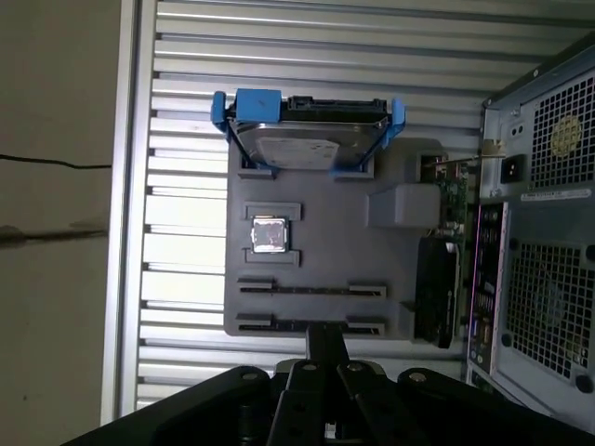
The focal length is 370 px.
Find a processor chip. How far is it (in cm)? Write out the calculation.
Position in the image: (270, 229)
Edge pixels: (269, 216), (269, 252)
Apparent size = 252 − 216 = 36 px
Actual size ≈ 3.5 cm
Distance from the camera = focal length × actual size ÷ apparent size = 370 × 3.5 ÷ 36 = 36.0 cm
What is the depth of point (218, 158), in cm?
37.8
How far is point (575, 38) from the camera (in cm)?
37.6
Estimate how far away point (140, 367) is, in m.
0.383
